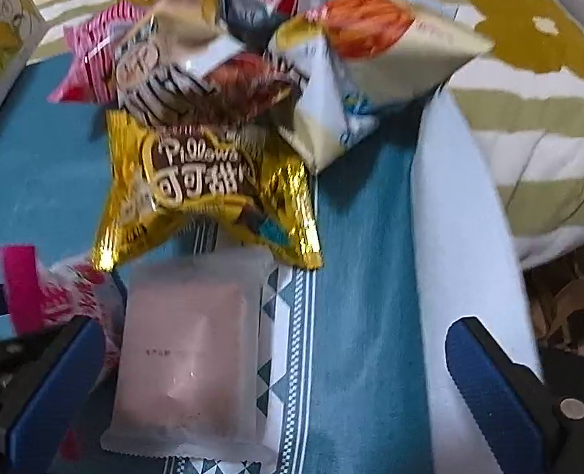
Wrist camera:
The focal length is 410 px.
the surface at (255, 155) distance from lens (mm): 197
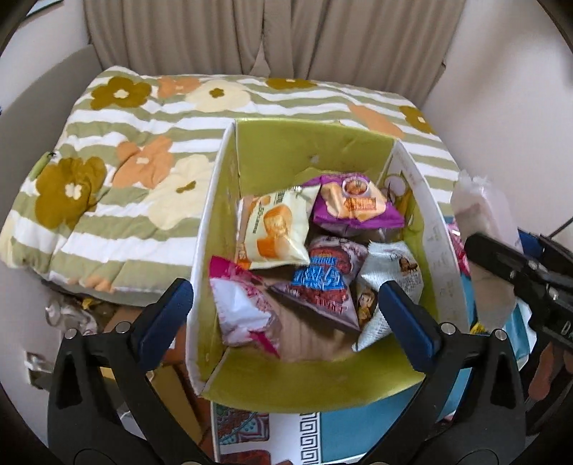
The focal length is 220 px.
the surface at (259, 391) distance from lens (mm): 132
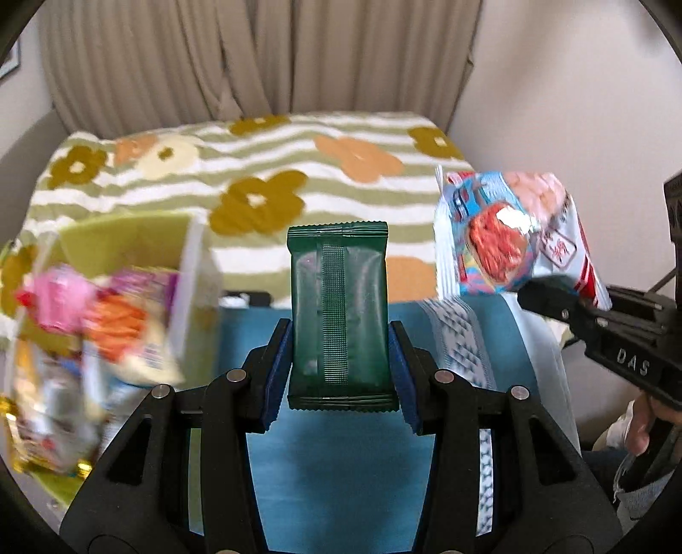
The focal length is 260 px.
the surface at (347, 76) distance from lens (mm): 1026
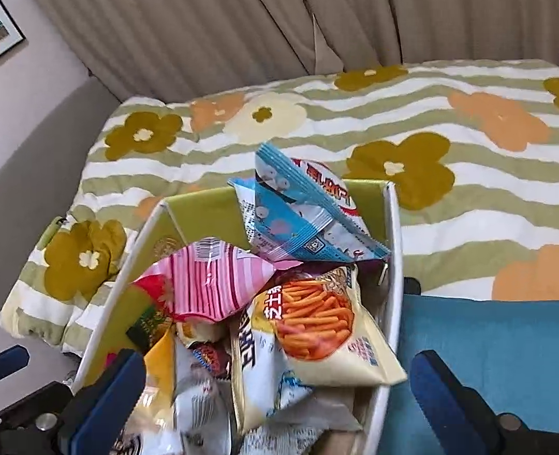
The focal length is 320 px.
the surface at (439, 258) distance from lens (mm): 494
